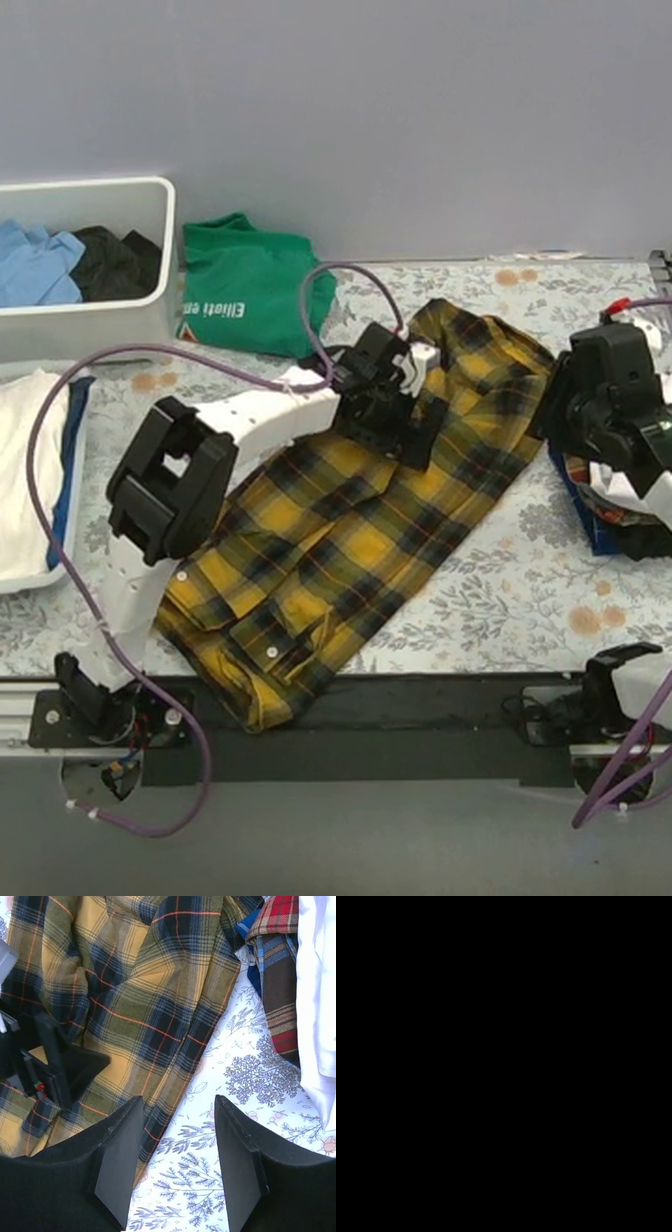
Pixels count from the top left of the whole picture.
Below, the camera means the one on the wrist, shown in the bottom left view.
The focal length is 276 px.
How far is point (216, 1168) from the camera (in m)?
0.353
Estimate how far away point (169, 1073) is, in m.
0.345
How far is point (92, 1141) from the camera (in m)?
0.084
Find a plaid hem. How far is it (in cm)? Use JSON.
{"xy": [167, 1065], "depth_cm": 34.3}
